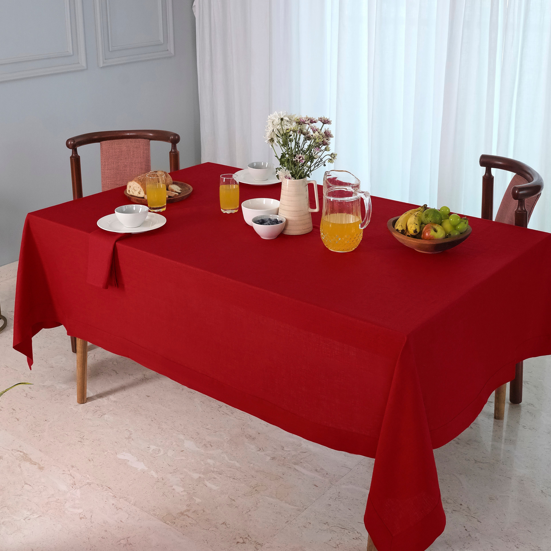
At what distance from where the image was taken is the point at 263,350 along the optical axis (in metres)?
1.87

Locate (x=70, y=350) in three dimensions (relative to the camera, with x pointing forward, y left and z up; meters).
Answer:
(3.03, 0.90, -0.33)

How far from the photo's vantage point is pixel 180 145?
4.66 meters

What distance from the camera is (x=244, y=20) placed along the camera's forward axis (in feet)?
13.9

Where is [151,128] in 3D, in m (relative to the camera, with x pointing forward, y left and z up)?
(4.46, 0.79, 0.94)

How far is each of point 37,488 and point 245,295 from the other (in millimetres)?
980

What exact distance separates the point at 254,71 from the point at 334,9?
0.62 m

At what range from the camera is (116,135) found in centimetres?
307

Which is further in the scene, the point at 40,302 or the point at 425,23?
the point at 425,23

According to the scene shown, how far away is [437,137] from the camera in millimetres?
3630

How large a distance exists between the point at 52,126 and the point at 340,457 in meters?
2.52

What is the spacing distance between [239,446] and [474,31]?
2258 millimetres

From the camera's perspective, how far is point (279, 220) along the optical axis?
2.17m

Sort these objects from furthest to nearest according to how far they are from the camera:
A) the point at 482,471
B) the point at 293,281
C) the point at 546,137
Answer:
the point at 546,137 > the point at 482,471 > the point at 293,281

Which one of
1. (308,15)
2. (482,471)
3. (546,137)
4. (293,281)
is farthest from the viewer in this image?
(308,15)

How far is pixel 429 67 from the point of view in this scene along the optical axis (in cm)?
356

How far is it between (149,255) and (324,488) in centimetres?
91

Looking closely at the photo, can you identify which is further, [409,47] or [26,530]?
[409,47]

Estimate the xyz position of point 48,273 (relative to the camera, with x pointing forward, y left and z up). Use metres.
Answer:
(2.42, 0.80, 0.01)

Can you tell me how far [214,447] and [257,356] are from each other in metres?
0.64

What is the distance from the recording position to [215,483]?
7.27 ft

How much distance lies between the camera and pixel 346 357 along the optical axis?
1.70 meters
